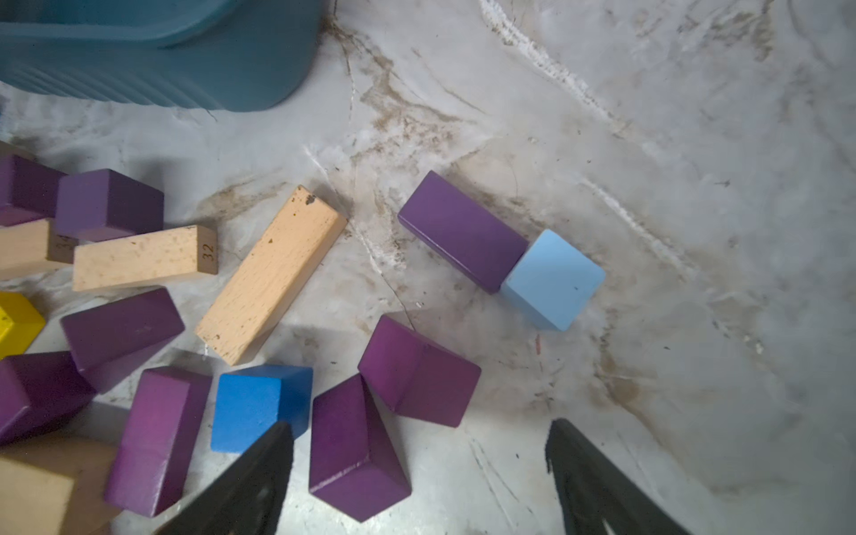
A point further along the ray from the blue cube at (263, 394) past the light blue block at (554, 279) lies on which side of the light blue block at (554, 279), left or right? Answer in JSON. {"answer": "right"}
Using only one horizontal arrow key, which one, left or right, walks a crosshair from the blue cube at (263, 394) onto the light blue block at (554, 279)? Answer in JSON. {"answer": "right"}
